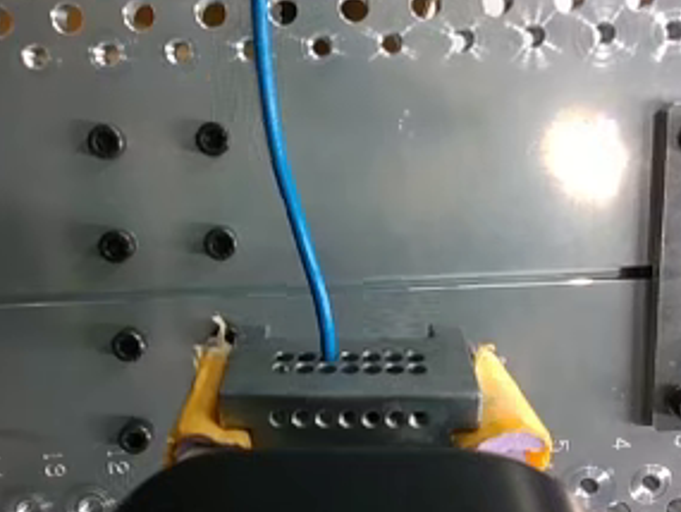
Q1. So is the spot at pixel (440, 96) further from the camera than 0.1 m, would you say?
A1. yes

Q2. Give the depth of the spot at pixel (345, 15) relative to the camera. Report lengths in metres. Number only.
A2. 0.205

Q3. how far away is the spot at pixel (89, 137) from the camera in this shot
Report lengths in metres. Number only.
A3. 0.206

Q4. Depth to the spot at pixel (275, 407), please. Report lengths in metres. Number only.
A4. 0.107

Q5. Are the camera and the spot at pixel (123, 474) separated by more than 0.3 m?
A5. no

Q6. Distance from camera to the spot at pixel (154, 156): does it exceed 0.1 m?
A6. yes

Q7. From this vantage point, how far off is the spot at pixel (677, 441) in metres? Number only.
A7. 0.229

